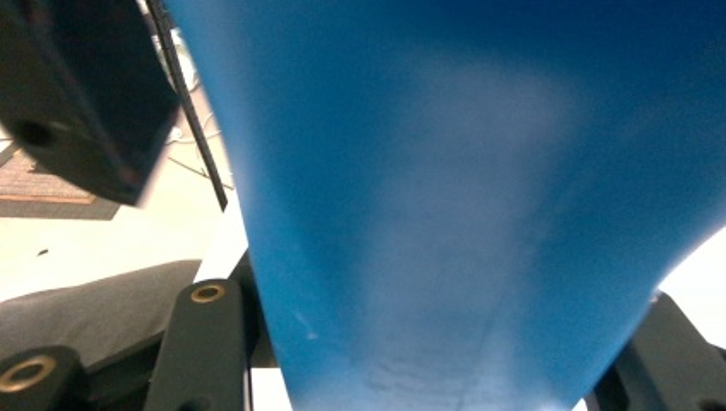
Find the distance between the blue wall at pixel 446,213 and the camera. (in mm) It's 49mm away.
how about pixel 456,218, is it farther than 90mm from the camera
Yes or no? no
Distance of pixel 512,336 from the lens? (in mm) Close to 60mm.
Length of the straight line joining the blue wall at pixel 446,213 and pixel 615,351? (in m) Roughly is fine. Roughly 0.04m.
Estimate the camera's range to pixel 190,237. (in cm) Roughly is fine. The depth is 118cm.
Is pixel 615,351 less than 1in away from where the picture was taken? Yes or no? no
